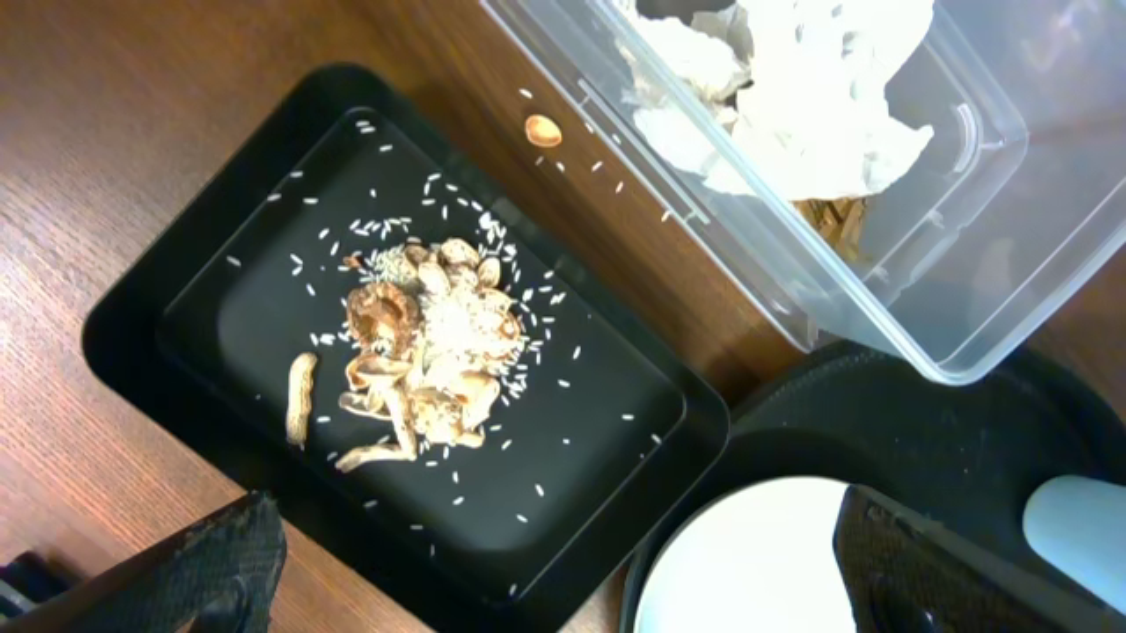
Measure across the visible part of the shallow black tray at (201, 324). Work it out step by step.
Real size ≈ 27.4 cm
Edges: (202, 193), (611, 569)
Size in pixels = sqrt((611 - 202)^2 + (569 - 193)^2) = 556 px
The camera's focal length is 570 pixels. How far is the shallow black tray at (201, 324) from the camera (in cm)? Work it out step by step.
Distance from the camera = focal length * real size / size in pixels = 570 * 27.4 / 556 = 28.1 cm
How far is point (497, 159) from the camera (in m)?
0.31
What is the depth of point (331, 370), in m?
0.30
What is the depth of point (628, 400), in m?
0.33
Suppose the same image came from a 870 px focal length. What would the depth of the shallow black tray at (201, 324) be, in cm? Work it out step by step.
Distance from the camera = focal length * real size / size in pixels = 870 * 27.4 / 556 = 42.9 cm
